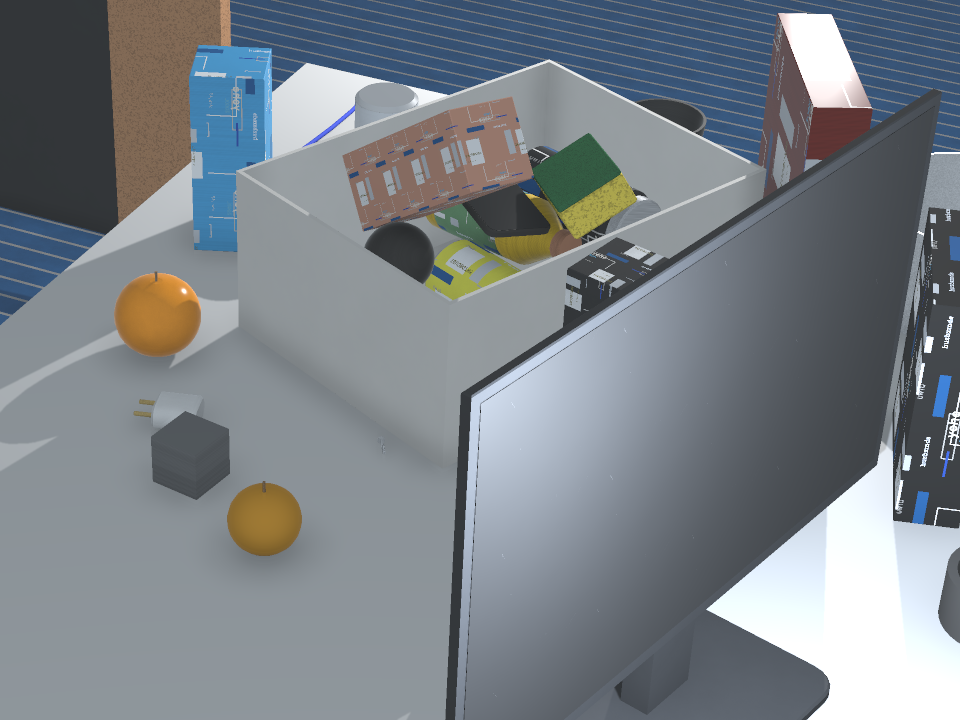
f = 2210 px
the depth at the block near <190, 455> in m? -> 1.9 meters
How far off is the ball near <404, 249> from whoever took this picture in m? -> 2.0 meters
Could you tell me how far apart the ball near <404, 249> and the block near <190, 455> really are in m? -> 0.3 meters
Tell me the distance from the camera to the box near <931, 385>. Give it in m. -> 1.8 meters
